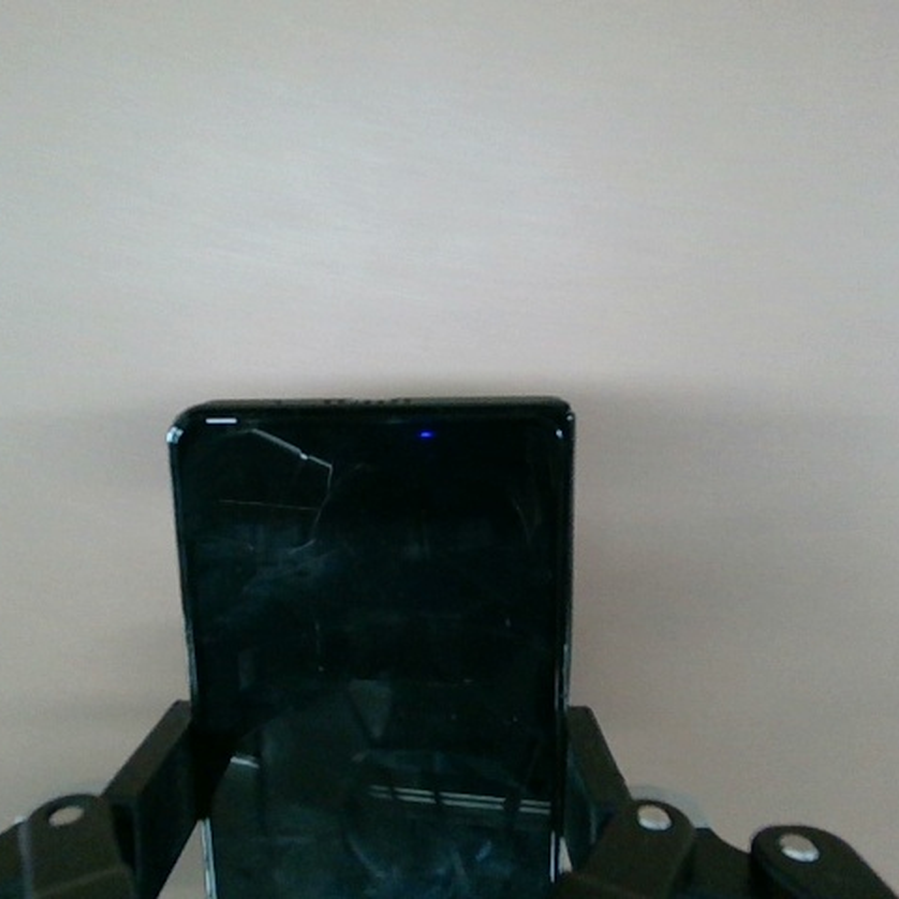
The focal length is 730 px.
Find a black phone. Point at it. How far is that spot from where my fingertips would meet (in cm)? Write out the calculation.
Where the fingertips would meet: pixel (381, 732), depth ≈ 16.4 cm
Black phone: pixel (377, 547), depth ≈ 12.5 cm
Forward = object depth − fingertip depth = 12.5 − 16.4 = -3.9 cm
Right of the fingertips ≈ 0.2 cm
Down from the fingertips ≈ -4.7 cm
Total distance = √(forward² + right² + down²) = √((-3.9)² + 0.2² + (-4.7)²) = 6.1 cm
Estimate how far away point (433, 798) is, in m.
0.130
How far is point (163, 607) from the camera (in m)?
0.231
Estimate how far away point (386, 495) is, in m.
0.124
